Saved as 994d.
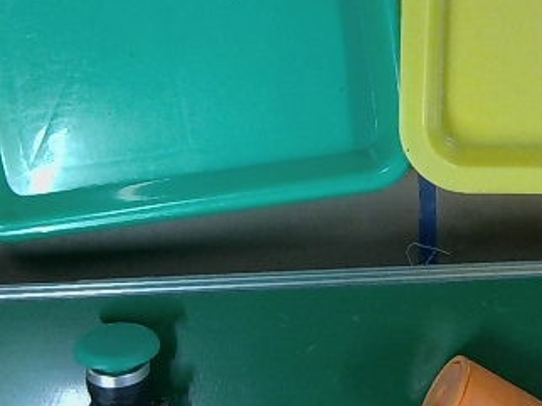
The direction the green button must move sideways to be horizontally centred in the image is right.
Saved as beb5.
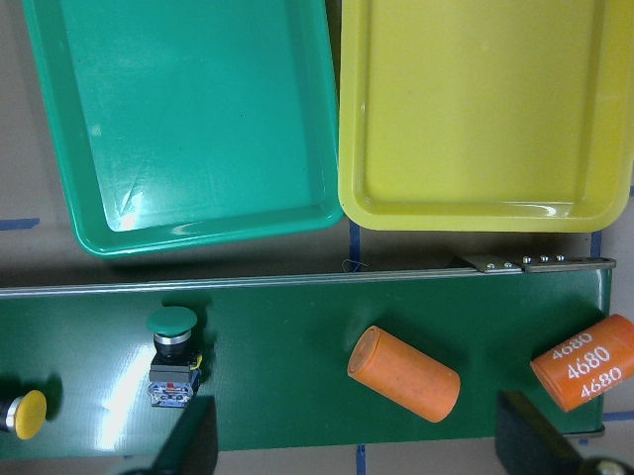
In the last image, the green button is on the left.
